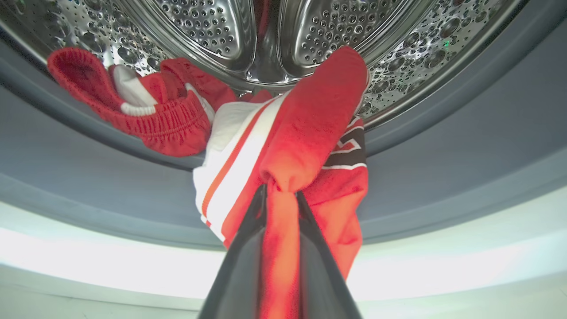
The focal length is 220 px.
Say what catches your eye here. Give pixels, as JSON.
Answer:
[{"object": "grey gasket", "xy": [88, 151]}, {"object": "perforated drum", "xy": [208, 26]}, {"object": "clothes", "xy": [306, 133]}]

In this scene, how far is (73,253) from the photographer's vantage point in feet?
0.481
